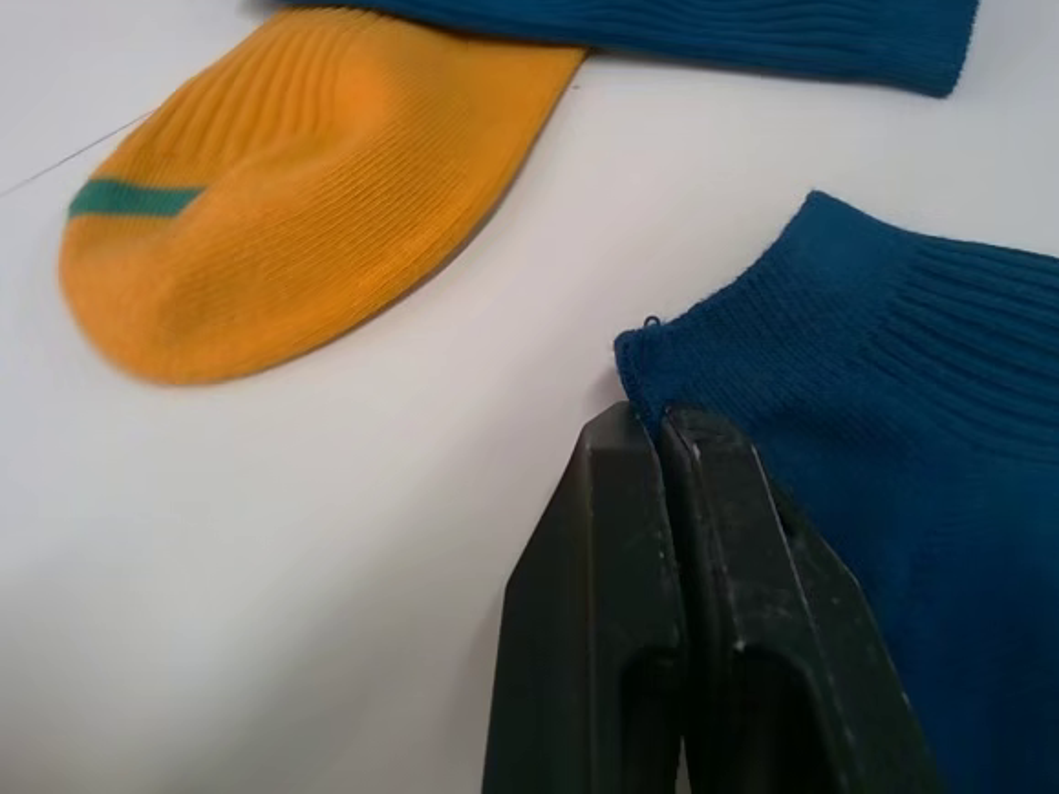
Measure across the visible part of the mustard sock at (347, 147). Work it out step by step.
Physical span ≈ 10.0 cm
Edge pixels: (94, 341), (489, 40)
Apparent span = √((489 − 94)² + (341 − 40)²) = 497 px
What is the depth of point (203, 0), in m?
0.188
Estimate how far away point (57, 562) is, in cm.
9.7
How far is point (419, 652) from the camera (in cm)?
8.7
